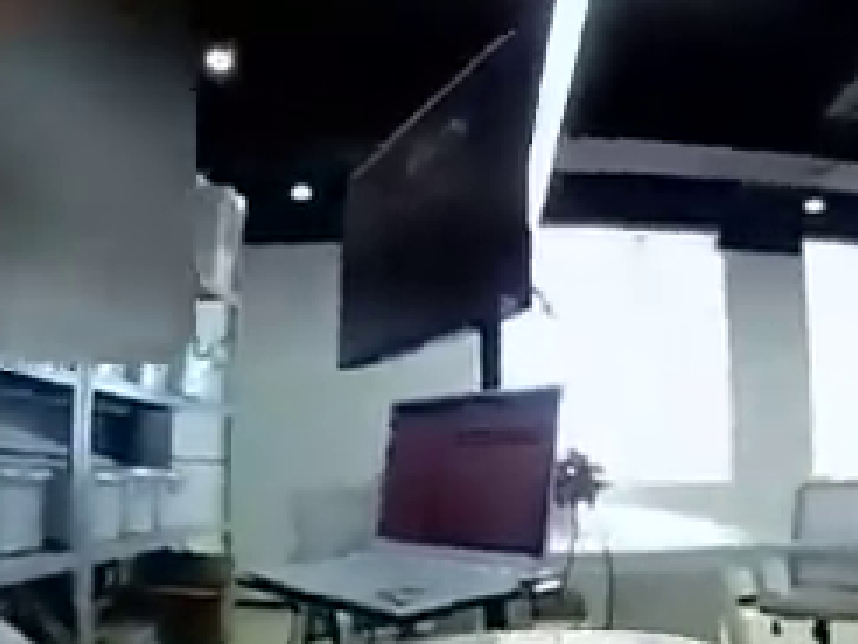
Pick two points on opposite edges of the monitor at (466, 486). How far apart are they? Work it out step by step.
True span ≈ 21.6 cm
Opposite edges: (461, 547), (474, 394)
Apparent span = √((474 − 461)² + (547 − 394)²) = 154 px
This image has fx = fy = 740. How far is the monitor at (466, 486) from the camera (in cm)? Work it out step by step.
Depth = focal length × true span / apparent span = 740 × 21.6 / 154 = 103.8 cm
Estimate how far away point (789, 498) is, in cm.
449.2
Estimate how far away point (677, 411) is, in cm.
454.2
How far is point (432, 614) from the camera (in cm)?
74.9
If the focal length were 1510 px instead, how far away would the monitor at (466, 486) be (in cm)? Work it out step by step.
Depth = focal length × true span / apparent span = 1510 × 21.6 / 154 = 211.8 cm
